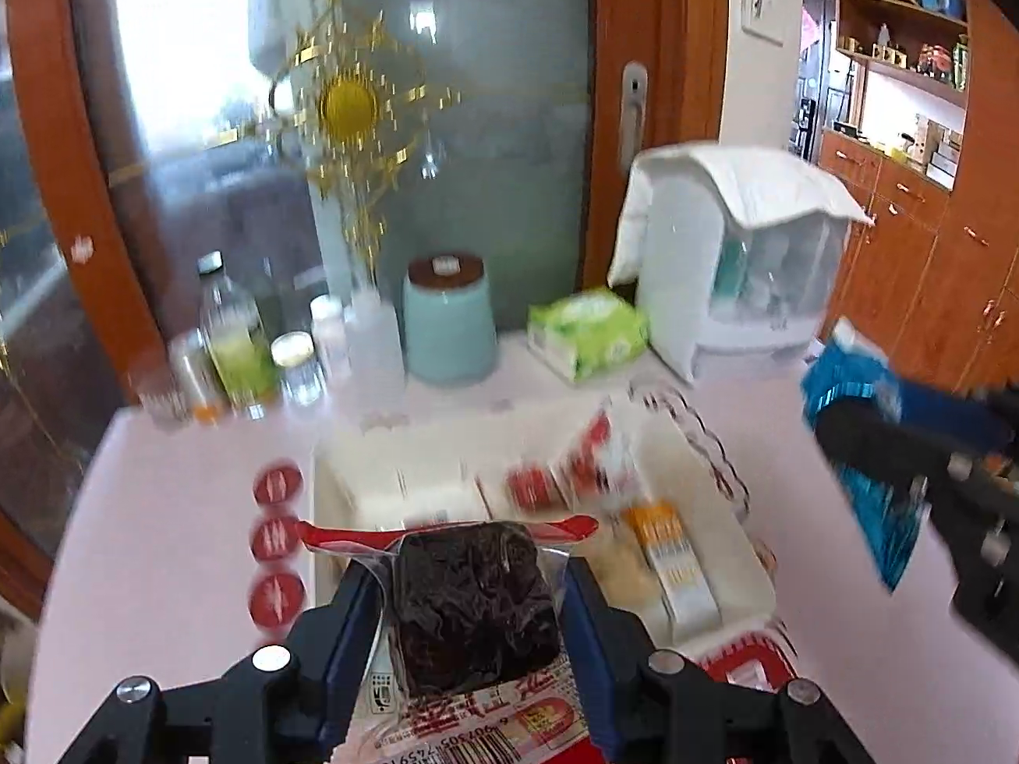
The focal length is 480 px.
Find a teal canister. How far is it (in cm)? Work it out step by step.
Position in the image: (450, 327)
Edge pixels: (438, 255), (455, 386)
Span in the image = √((455 − 438)² + (386 − 255)²) = 132 px
Physical span ≈ 15.9 cm
Distance from the camera = focal length × physical span / span in the image = 480 × 15.9 / 132 = 57.8 cm
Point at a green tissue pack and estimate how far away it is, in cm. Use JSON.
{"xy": [590, 334], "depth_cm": 54.9}
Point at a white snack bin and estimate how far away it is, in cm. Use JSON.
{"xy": [746, 545], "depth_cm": 30.7}
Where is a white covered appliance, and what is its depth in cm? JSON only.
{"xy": [738, 272], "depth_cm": 48.7}
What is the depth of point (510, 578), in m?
0.110
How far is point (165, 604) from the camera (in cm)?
38.6
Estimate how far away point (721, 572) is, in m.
0.340
